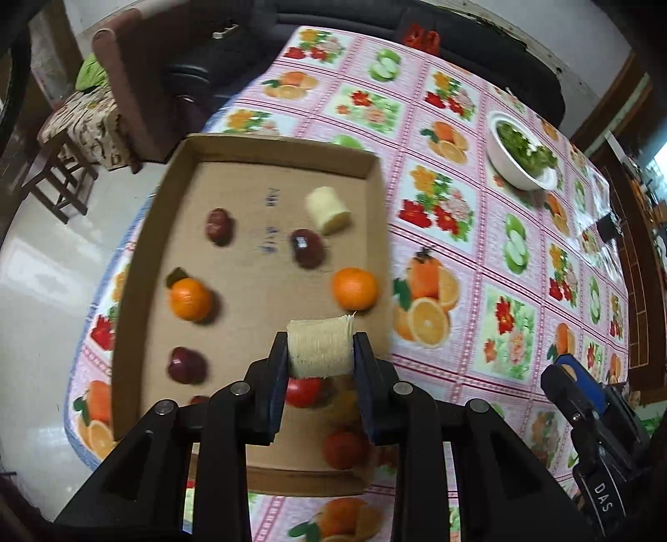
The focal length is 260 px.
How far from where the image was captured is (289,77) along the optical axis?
0.316 meters

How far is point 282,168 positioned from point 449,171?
8.33 inches

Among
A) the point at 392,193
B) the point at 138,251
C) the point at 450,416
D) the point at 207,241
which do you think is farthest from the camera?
the point at 392,193

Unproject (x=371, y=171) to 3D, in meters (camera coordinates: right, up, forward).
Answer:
(0.053, 0.106, 0.251)

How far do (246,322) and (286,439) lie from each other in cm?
10.2

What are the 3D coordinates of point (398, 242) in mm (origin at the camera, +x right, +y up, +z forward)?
(77, 31, 247)

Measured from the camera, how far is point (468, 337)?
0.726 feet

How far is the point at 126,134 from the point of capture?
0.933m

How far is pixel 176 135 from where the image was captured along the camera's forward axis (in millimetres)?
1122

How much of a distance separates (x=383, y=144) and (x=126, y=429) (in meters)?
0.409

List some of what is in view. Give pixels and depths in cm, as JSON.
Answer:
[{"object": "cardboard tray", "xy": [288, 151], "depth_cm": 23.9}]

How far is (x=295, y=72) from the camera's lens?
0.319 metres

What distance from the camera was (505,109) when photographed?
12.36 inches

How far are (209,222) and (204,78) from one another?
106.1cm

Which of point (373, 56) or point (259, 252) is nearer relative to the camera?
point (259, 252)

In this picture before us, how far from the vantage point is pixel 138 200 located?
110.1 cm

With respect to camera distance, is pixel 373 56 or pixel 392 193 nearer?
pixel 392 193

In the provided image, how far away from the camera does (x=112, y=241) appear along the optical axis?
1.016 metres
